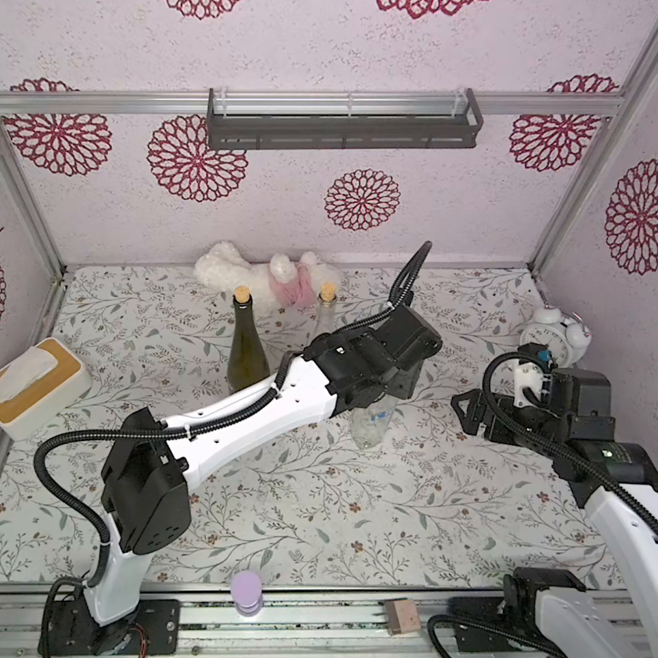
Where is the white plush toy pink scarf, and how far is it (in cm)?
(283, 282), 105.5 cm
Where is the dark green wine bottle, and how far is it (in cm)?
(245, 353), 81.9 cm
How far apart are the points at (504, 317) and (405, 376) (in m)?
0.559
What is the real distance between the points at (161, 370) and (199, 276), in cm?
21.3
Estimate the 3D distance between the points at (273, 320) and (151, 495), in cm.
70.8
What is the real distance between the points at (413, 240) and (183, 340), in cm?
60.2
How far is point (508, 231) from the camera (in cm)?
122.5
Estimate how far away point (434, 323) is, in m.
1.136
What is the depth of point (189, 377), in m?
1.042
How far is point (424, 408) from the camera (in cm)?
99.3
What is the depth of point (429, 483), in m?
0.900
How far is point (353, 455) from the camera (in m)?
0.931
